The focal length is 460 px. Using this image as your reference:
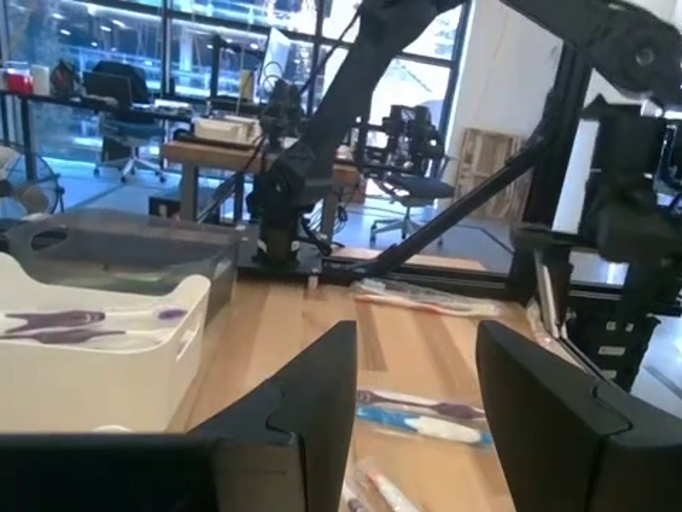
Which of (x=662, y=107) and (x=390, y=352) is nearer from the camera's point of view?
(x=662, y=107)

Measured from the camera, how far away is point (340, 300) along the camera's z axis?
0.60 m

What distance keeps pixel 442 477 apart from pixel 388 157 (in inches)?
87.33

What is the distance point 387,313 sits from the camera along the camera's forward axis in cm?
57.5

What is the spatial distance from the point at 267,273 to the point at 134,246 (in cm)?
17.1

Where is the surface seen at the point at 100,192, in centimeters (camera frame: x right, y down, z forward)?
(-191.9, -50.7, 386.3)

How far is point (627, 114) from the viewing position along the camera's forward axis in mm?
385

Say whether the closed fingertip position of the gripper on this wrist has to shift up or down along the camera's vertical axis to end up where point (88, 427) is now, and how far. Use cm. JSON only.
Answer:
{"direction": "down", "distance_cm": 8.9}

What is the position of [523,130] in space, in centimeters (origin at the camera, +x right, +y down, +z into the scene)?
(183.2, -126.0, 446.3)

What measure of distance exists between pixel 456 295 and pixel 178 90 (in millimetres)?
3933

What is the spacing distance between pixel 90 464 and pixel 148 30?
4532 mm

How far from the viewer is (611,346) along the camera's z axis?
0.69m

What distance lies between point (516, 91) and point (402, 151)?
2693mm

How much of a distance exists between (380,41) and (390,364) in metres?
0.34

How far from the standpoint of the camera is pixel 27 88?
3.76 metres

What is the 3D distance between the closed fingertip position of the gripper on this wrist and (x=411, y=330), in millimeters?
440

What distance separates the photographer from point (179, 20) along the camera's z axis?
384.2 cm

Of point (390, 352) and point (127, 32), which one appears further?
point (127, 32)

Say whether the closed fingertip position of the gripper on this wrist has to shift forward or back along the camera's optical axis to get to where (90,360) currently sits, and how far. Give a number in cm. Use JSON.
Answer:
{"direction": "forward", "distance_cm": 17.6}

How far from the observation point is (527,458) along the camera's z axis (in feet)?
0.25

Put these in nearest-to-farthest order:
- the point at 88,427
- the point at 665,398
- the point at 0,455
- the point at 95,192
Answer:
the point at 0,455, the point at 88,427, the point at 665,398, the point at 95,192

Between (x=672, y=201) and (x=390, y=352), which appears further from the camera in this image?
(x=390, y=352)

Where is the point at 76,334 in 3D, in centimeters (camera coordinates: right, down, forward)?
(-18.9, 5.7, 34.6)

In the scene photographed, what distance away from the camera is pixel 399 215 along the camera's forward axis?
3.80m

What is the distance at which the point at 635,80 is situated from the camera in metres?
0.38

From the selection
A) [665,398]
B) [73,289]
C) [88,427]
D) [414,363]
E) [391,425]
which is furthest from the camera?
[665,398]

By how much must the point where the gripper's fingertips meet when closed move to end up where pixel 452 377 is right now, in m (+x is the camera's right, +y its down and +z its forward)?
(0.091, 0.101, 0.341)
